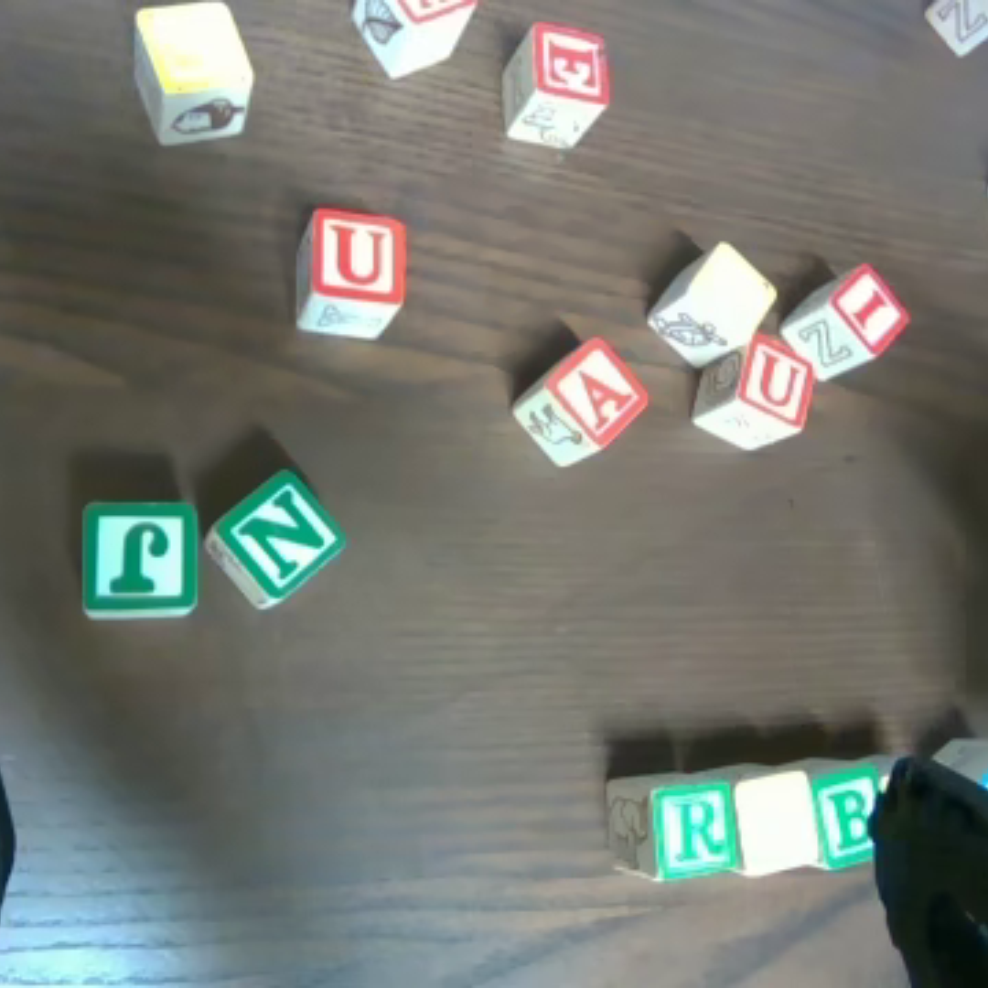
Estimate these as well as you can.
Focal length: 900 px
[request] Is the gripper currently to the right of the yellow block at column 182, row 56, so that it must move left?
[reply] yep
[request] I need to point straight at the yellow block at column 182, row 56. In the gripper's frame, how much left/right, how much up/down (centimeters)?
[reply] left: 8.0 centimeters, up: 7.4 centimeters
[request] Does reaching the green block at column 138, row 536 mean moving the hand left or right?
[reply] left
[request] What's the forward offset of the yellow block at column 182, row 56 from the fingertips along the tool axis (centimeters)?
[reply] 24.2 centimeters
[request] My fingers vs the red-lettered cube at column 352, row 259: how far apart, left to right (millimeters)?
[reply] left: 26 millimeters
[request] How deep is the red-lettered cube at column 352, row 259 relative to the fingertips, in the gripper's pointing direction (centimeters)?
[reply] 22.0 centimeters
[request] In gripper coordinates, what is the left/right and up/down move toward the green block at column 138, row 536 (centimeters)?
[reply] left: 8.2 centimeters, down: 4.8 centimeters
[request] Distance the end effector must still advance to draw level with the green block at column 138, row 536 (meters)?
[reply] 0.147 meters
